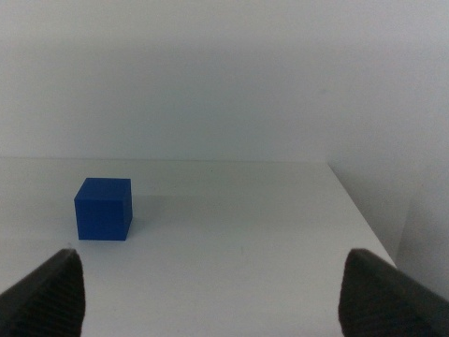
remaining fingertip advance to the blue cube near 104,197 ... 298 millimeters
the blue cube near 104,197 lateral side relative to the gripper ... Left
